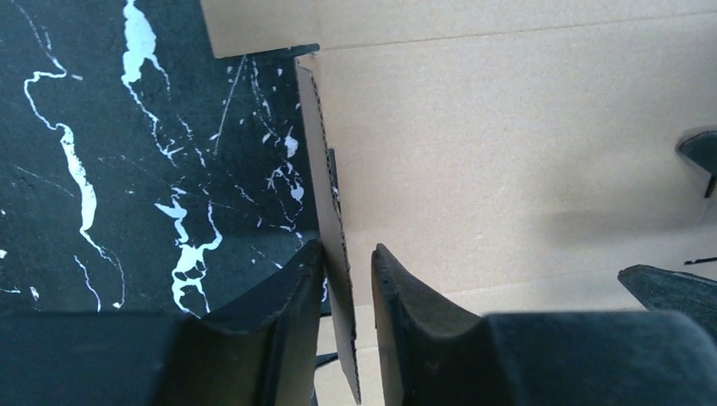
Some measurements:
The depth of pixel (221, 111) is 0.150m.
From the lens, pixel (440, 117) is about 0.160m away.
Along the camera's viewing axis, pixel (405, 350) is 0.062m out.
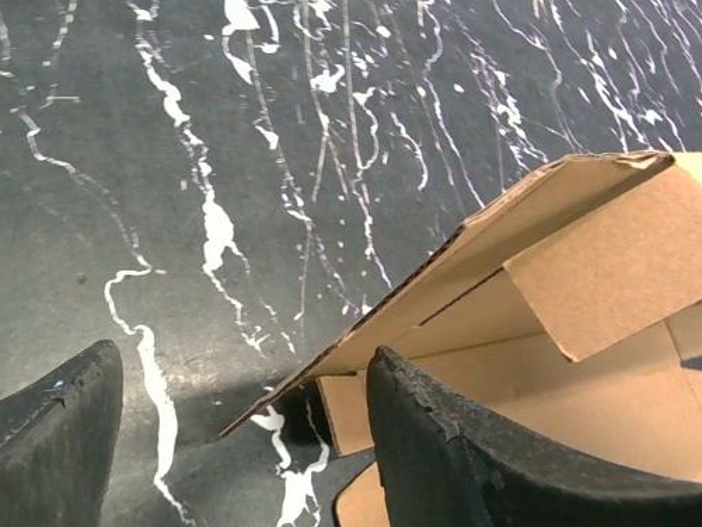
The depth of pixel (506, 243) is 0.133m.
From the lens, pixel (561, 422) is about 0.276m away.
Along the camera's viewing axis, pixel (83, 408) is 0.109m out.
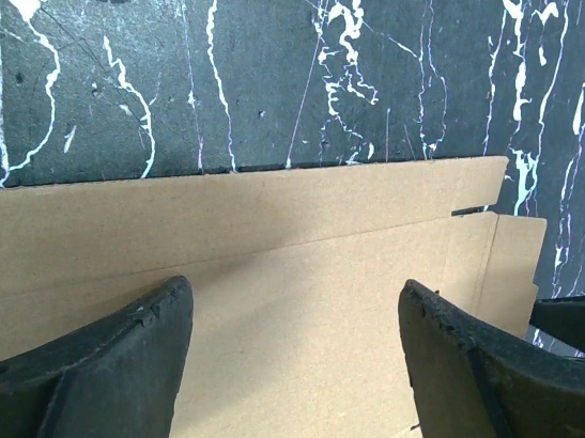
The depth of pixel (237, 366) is 0.174m.
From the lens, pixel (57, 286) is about 0.127m away.
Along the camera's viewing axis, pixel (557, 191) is 0.289m out.
